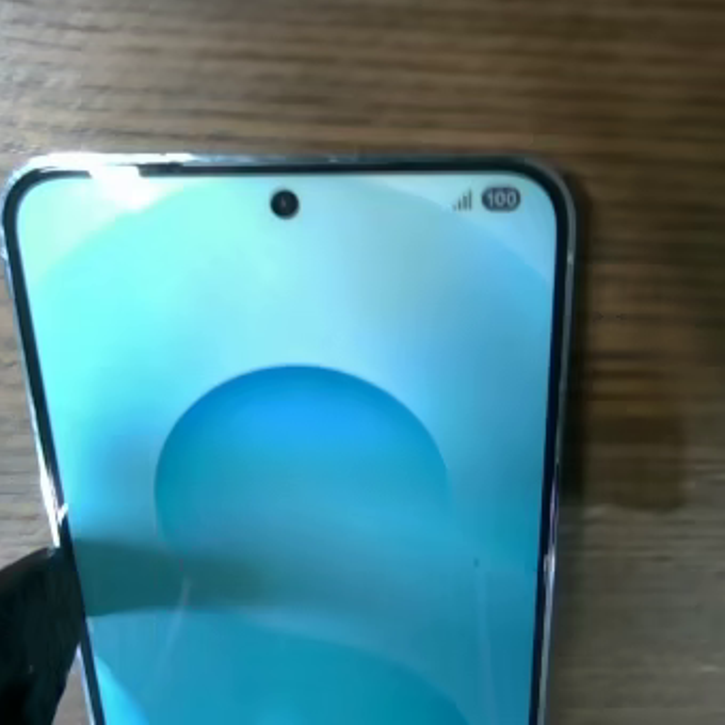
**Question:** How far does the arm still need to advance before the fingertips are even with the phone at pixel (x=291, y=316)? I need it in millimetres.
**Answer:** Approximately 13 mm.

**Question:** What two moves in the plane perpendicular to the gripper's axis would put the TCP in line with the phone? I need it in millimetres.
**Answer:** Left 17 mm / up 35 mm.

